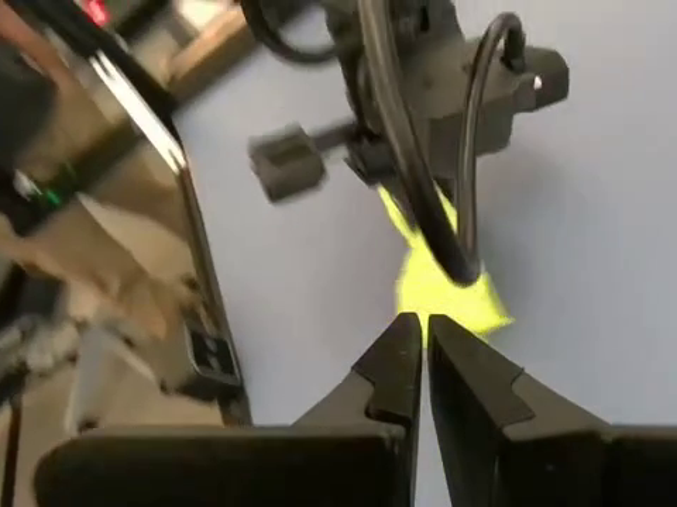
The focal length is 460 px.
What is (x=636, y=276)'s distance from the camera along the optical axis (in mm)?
232

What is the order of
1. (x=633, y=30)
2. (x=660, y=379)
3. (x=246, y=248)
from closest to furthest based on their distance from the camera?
(x=660, y=379) < (x=633, y=30) < (x=246, y=248)

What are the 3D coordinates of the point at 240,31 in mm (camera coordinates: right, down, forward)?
(-127, -292, 609)

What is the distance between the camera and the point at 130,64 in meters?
0.582

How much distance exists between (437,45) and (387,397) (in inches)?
8.16

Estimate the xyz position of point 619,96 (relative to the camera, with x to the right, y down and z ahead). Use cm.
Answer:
(19.6, -11.0, 30.0)

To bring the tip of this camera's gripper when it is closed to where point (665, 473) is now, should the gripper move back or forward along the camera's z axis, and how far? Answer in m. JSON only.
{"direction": "back", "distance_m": 0.076}

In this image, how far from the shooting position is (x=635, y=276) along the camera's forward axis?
23.3 centimetres

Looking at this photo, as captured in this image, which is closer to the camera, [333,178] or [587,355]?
[587,355]

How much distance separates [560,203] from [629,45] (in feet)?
0.475

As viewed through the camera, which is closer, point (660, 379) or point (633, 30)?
point (660, 379)

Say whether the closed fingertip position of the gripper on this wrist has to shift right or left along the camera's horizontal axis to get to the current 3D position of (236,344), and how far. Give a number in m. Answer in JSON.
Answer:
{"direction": "left", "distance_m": 0.103}

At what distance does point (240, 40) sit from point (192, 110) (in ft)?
0.402

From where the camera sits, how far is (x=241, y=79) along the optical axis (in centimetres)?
63.4

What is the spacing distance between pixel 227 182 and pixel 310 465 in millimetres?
518

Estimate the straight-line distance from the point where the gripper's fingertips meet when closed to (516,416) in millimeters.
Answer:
50

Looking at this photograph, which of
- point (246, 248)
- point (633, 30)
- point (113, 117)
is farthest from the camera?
point (113, 117)

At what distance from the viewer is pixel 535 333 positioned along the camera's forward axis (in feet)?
0.820

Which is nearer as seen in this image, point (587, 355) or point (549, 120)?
point (587, 355)

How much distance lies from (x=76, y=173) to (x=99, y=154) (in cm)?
4.2

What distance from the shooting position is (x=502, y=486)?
54 millimetres

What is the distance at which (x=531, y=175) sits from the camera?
308 millimetres

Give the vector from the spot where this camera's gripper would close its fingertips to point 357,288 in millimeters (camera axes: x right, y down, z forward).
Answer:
(-5, 7, 234)

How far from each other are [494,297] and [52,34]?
1.908 ft

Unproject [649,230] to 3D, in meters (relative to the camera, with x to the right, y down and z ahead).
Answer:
(0.175, -0.013, 0.241)

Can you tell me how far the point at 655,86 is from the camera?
288 mm

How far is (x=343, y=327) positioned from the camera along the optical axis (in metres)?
0.329
